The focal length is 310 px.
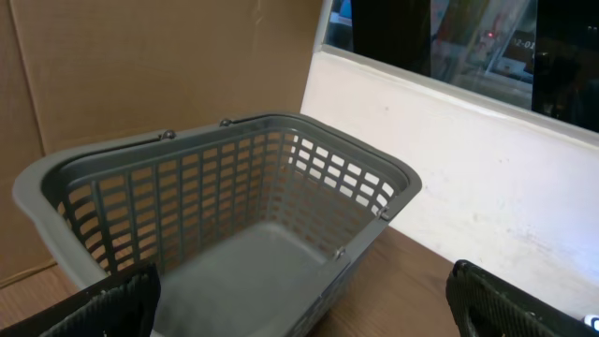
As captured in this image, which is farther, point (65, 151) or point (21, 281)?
point (21, 281)

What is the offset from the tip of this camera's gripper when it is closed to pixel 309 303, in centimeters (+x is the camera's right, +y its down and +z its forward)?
(0.6, 6.9, 13.5)

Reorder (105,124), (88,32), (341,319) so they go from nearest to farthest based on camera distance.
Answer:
1. (88,32)
2. (105,124)
3. (341,319)

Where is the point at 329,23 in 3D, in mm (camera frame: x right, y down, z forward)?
(73, -384, 801)

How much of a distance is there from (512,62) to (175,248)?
71.3 centimetres

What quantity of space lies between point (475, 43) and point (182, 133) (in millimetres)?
598

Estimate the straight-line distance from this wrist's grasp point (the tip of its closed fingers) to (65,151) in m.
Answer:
0.34

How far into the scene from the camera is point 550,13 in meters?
0.54

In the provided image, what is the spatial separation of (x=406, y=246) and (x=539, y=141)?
1.173ft

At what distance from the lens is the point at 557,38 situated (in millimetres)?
544

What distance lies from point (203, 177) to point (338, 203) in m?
0.24

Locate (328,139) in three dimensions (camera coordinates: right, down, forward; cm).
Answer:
(4.8, -5.4, 55.2)

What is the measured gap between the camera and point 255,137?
0.55 metres

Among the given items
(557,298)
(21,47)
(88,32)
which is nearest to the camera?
(21,47)

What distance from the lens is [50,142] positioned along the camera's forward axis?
16.59 inches

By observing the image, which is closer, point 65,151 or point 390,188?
point 65,151

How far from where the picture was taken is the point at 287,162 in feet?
2.00

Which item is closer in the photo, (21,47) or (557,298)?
(21,47)

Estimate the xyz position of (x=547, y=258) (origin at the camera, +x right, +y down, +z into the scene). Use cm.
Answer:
(50.0, 18.3, 61.4)

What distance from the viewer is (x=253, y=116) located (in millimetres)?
531

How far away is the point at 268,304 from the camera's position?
50.6cm

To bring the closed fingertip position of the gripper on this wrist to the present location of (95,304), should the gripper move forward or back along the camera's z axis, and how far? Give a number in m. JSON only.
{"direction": "back", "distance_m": 0.027}

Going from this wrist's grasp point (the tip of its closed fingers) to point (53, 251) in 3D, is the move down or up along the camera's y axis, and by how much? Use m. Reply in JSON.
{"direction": "down", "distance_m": 0.027}

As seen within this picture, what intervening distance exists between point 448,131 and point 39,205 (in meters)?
0.69

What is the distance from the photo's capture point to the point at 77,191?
1.127 feet

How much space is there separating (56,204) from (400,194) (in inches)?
15.13

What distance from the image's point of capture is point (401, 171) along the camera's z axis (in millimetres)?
470
